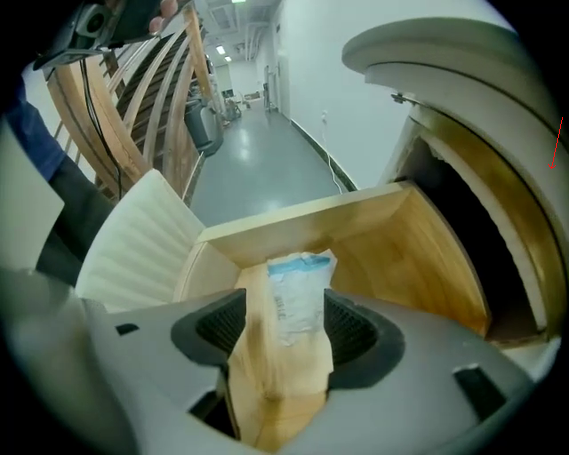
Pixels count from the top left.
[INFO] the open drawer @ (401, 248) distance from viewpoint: 18.6 cm.
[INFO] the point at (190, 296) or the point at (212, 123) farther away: The point at (212, 123).
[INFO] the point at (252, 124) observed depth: 209.4 cm.
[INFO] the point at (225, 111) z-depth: 211.8 cm.
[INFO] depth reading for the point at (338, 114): 83.7 cm.
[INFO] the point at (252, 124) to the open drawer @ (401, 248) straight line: 279.2 cm.
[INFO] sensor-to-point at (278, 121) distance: 212.6 cm.
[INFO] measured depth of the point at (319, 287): 15.6 cm.
